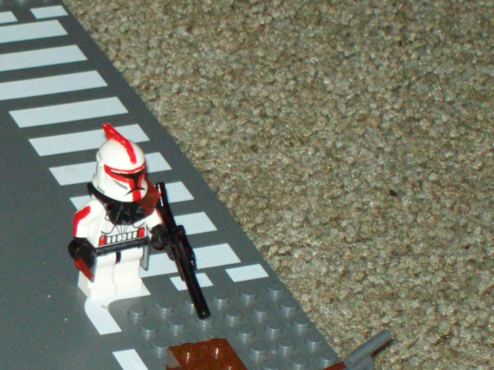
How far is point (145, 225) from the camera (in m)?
0.92
